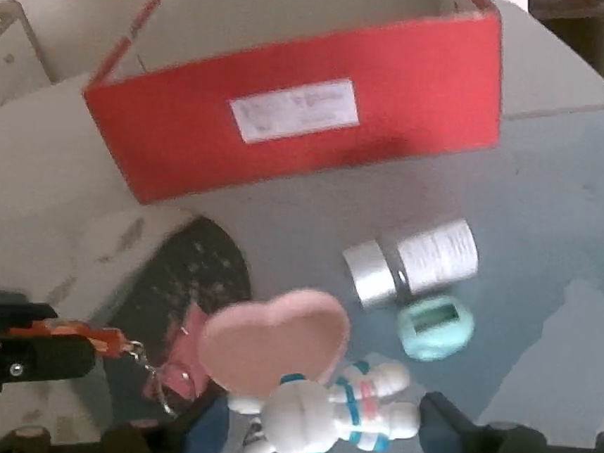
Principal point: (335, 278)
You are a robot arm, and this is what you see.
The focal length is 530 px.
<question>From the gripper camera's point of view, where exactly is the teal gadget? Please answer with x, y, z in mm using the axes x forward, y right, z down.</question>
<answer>[240, 52, 23]</answer>
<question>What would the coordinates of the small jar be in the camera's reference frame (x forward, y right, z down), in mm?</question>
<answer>[251, 42, -9]</answer>
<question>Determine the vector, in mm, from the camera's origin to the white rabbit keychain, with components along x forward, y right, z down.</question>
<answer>[145, 2, 38]</answer>
